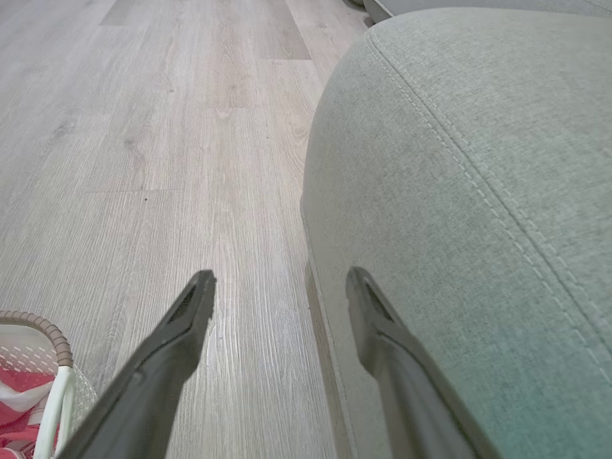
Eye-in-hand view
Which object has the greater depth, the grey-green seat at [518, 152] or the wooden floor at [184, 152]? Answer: The wooden floor.
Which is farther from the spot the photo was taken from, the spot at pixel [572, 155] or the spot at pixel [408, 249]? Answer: The spot at pixel [408, 249].
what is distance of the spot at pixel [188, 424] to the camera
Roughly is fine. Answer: 38 cm.
